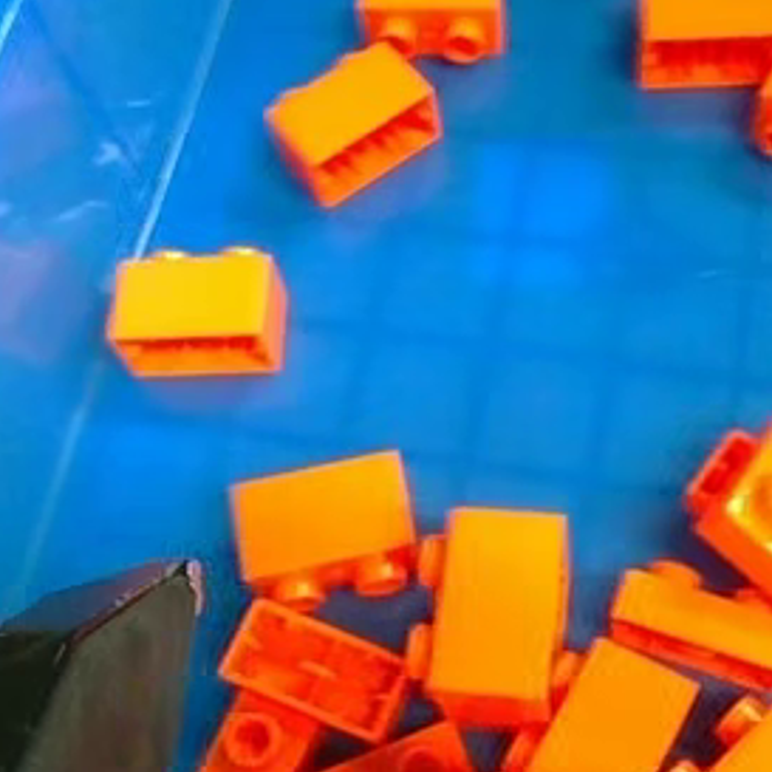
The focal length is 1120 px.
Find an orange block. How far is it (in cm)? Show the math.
Pixel: (349, 128)
Opposite edges: (286, 163), (422, 80)
Span in pixels = sqrt((422 - 286)^2 + (163 - 80)^2) = 159 px
True span: about 3.2 cm
Depth = focal length * true span / span in pixels = 1120 * 3.2 / 159 = 22.5 cm
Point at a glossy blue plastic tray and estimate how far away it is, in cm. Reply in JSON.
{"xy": [586, 287], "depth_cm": 22.0}
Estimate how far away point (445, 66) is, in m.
0.24
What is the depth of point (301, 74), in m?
0.25
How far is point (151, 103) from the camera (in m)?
0.23
